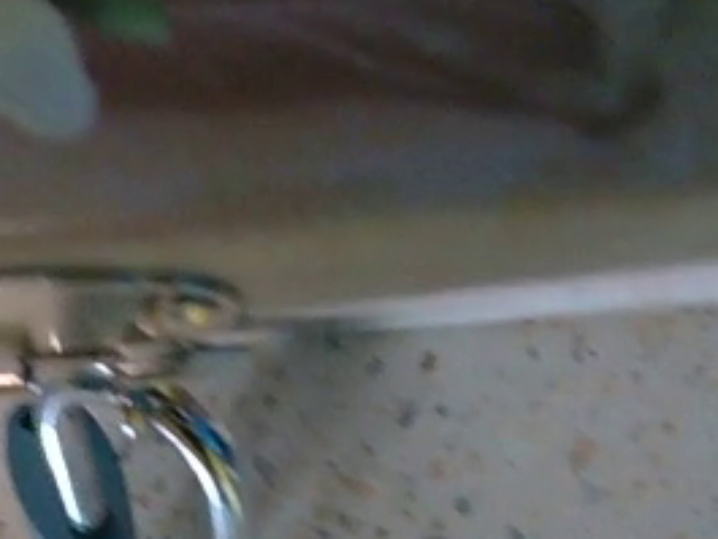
### Which one's further back, point [478, 502] or point [708, 161]?
Point [478, 502]

### Which one's further back, point [361, 426] or point [621, 264]?
Point [361, 426]

### Estimate the camera's range to point [470, 375]. [cm]
13.7 centimetres

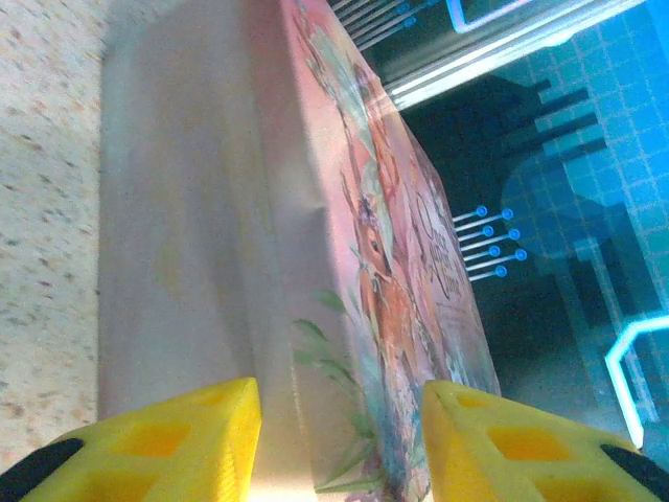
### Which one's further back, point [641, 81] or point [286, 224]?
Point [641, 81]

### Which one's further back, point [162, 430] or point [532, 266]?
Point [532, 266]

### Estimate the camera's range to point [257, 157]. [cm]
11.7 centimetres

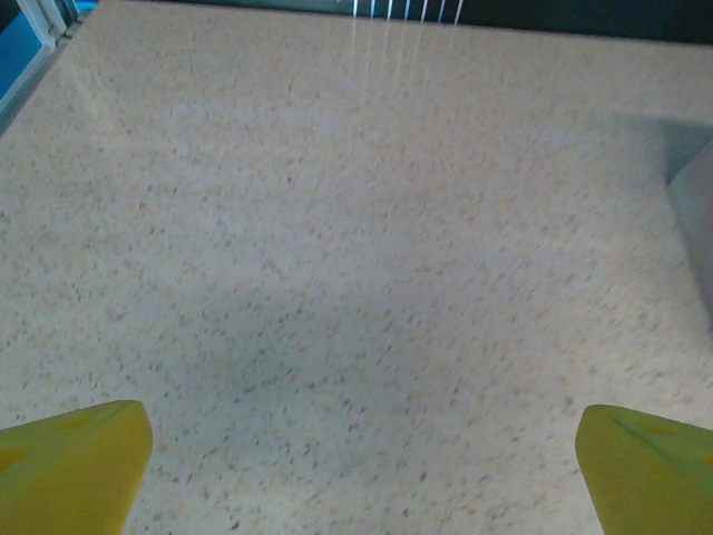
### Which one's further back, point [549, 260] or point [381, 62]?
Point [381, 62]

### Which one's further back, point [66, 375] or point [164, 203]?
Point [164, 203]

### Estimate the camera's range to point [134, 50]. [cm]
40.3 centimetres

